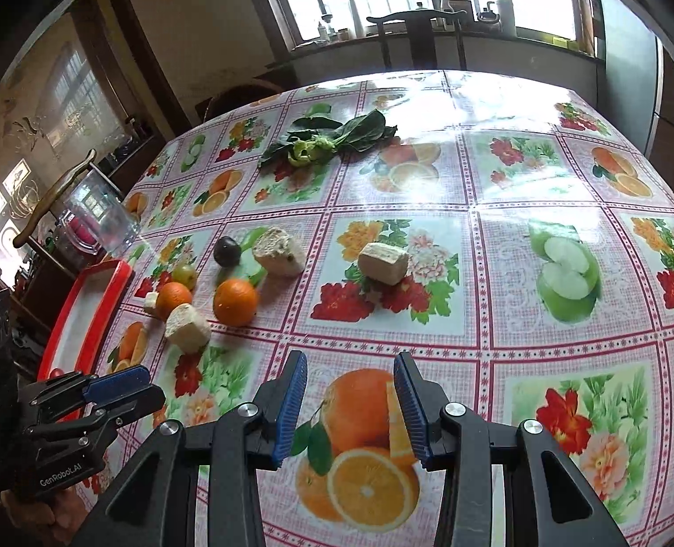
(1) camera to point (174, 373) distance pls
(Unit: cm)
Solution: 18.0 cm.
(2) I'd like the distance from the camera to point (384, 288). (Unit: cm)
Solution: 17.5 cm.
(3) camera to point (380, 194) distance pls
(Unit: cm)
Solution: 23.4 cm.
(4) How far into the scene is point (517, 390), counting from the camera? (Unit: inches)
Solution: 4.3 in.
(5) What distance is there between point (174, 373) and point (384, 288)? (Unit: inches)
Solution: 7.0 in.
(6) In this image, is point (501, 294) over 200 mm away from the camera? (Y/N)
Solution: N.
